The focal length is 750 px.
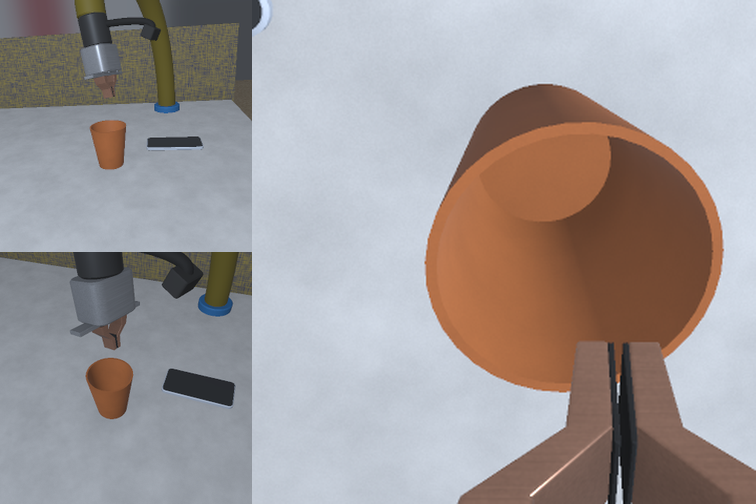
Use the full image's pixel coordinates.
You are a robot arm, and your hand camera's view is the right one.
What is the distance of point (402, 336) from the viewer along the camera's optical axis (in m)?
0.316

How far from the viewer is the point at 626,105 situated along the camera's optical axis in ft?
0.911

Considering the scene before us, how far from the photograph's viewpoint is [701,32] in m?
0.267

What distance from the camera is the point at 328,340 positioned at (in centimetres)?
31.5

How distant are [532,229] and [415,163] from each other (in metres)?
0.051

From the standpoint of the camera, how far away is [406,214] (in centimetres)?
29.3

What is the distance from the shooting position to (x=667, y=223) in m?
0.232

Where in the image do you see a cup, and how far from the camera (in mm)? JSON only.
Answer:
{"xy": [568, 240], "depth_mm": 279}

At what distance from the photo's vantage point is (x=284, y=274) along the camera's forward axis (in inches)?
11.85

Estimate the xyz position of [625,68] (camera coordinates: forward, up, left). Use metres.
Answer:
(0.271, 0.068, -0.045)

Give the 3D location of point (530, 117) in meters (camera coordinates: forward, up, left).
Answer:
(0.204, 0.037, -0.007)

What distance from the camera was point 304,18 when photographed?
26.0cm

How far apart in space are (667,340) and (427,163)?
0.390ft
